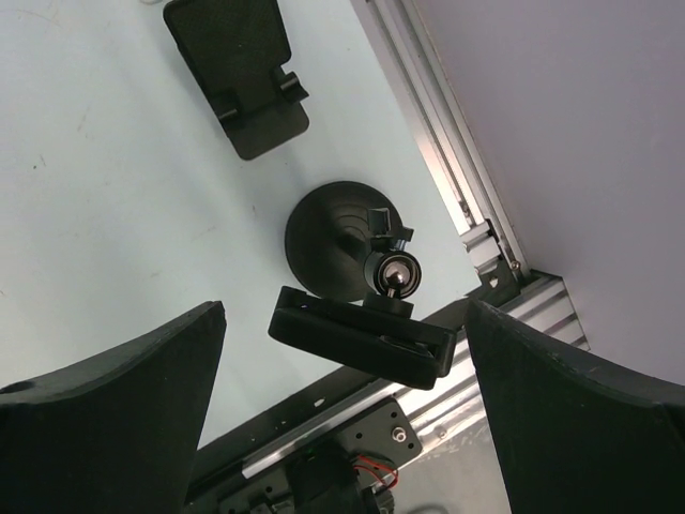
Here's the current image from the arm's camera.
Prompt: Out of the spot at pixel 223,193 and the spot at pixel 578,140, which is closer in?
Response: the spot at pixel 578,140

Prompt: Work out how far the spot at pixel 510,436 is from the spot at pixel 618,27. I need it in metres.
Response: about 0.252 metres

Prompt: For the spot at pixel 179,328 and the spot at pixel 63,137, whose distance to the camera is larger?
Response: the spot at pixel 63,137

